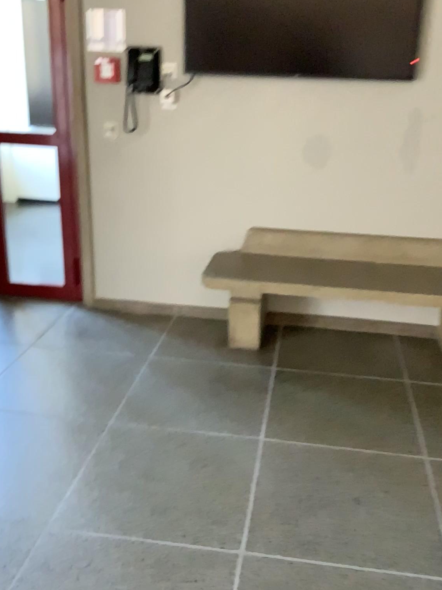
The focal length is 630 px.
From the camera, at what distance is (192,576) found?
2014mm

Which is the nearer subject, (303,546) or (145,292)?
(303,546)

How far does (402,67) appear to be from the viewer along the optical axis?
3.27 metres

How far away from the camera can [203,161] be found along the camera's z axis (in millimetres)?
3719

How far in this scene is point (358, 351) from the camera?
358cm

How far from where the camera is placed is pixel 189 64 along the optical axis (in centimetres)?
350

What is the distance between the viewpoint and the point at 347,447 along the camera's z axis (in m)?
2.68

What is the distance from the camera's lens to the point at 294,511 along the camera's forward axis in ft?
7.55

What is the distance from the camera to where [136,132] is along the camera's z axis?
12.2 ft

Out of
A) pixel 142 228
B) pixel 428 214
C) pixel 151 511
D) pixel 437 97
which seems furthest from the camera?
pixel 142 228

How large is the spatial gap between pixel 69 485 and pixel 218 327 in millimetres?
1629

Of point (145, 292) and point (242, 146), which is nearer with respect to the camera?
point (242, 146)

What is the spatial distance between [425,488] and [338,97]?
2117 millimetres

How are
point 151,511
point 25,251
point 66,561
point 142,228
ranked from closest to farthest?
point 66,561 → point 151,511 → point 142,228 → point 25,251

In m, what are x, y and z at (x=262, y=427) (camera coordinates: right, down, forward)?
(0.18, 0.59, 2.82)

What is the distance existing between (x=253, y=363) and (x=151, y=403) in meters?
0.68

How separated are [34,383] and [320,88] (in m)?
2.20

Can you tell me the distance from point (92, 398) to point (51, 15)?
2.24m

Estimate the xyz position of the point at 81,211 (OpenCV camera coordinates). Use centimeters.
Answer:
(-89, -53, 396)

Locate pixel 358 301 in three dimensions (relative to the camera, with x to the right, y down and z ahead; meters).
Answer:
(0.73, 0.03, 3.34)

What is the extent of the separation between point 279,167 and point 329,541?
7.16ft

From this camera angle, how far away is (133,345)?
359cm

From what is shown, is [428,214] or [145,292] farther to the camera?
[145,292]
